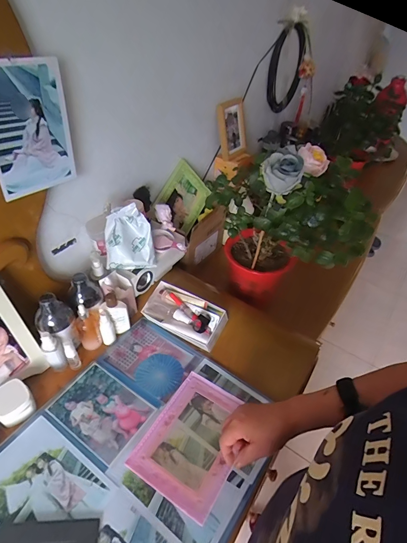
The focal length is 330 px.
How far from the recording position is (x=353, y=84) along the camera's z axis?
147.6 cm

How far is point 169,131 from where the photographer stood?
1.14 meters

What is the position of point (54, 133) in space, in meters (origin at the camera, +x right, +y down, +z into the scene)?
(-0.274, -0.253, 0.601)

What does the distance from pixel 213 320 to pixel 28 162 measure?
1.549 ft

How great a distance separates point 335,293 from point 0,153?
2.754 feet

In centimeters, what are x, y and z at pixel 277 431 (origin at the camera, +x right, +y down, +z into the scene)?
(10.7, 22.9, 47.0)

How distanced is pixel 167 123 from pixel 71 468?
1031 millimetres

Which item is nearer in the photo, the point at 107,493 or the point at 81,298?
the point at 107,493

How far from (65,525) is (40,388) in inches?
11.69

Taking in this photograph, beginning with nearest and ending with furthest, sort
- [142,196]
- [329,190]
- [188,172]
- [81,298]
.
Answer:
[329,190] → [81,298] → [142,196] → [188,172]

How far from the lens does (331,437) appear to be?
277mm

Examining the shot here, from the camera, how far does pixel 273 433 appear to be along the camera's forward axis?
47.2cm

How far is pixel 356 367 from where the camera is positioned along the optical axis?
5.167ft

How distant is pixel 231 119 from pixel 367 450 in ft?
3.51

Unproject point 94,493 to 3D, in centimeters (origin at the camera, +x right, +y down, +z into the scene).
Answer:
(-17.9, 36.4, 53.7)

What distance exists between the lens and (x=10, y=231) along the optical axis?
0.91 meters

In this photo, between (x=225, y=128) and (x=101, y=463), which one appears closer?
(x=101, y=463)

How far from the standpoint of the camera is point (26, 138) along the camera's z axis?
56.4 centimetres

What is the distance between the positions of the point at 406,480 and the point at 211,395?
488mm

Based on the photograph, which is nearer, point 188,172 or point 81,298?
point 81,298

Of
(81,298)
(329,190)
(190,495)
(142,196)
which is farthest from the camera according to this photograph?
(142,196)

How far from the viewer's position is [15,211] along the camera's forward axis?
0.88 metres

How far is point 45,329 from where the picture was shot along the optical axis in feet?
2.16
